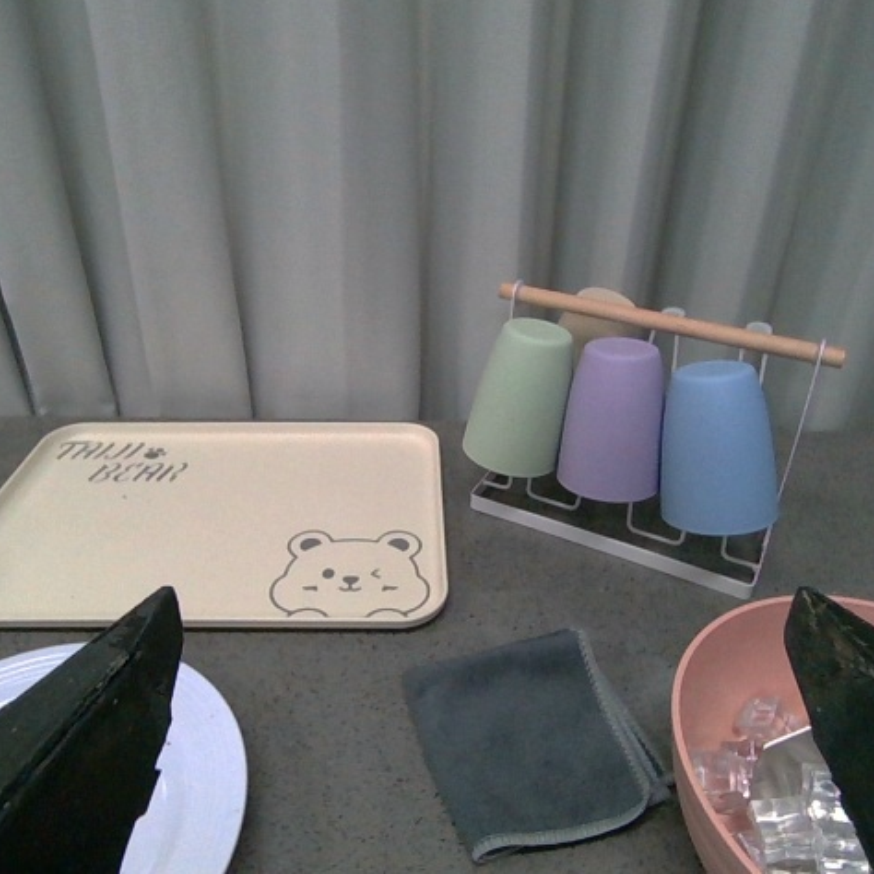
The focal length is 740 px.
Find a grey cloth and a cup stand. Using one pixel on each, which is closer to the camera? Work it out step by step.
Grey cloth: pixel (530, 734), depth ≈ 42.4 cm
Cup stand: pixel (600, 522), depth ≈ 60.3 cm
Comparison: 42.4 < 60.3
Answer: grey cloth
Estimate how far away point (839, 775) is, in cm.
9.0
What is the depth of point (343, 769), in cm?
41.4
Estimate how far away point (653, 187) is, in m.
0.670
